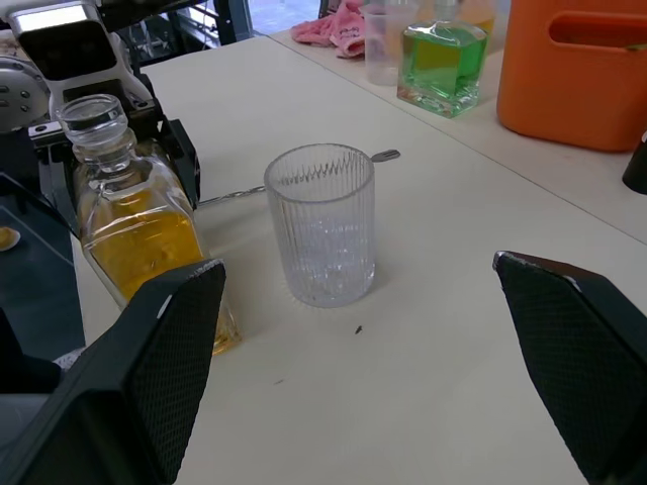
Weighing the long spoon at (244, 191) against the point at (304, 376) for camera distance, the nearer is the point at (304, 376).
